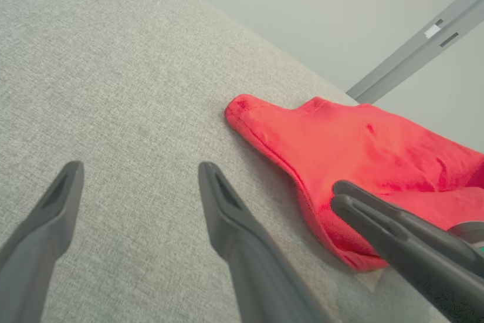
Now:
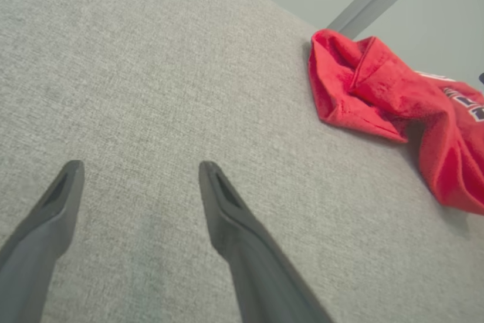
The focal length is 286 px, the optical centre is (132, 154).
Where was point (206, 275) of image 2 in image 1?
hidden
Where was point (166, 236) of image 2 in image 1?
hidden
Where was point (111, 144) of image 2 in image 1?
[184, 174]
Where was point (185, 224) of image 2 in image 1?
hidden
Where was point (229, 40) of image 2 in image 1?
[270, 100]
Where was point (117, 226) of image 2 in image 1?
[189, 235]
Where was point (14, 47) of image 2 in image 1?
[116, 94]
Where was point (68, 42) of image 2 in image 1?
[152, 93]
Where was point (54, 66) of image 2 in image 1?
[143, 111]
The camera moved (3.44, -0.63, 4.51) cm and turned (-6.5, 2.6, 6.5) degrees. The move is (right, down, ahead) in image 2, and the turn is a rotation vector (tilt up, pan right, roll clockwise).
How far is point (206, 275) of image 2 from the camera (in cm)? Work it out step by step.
Same point in image 1: hidden, so can't triangulate
Depth by eye ≈ 12.2 cm
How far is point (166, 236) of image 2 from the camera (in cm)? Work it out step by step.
Same point in image 1: hidden, so can't triangulate
Depth by eye ≈ 12.4 cm
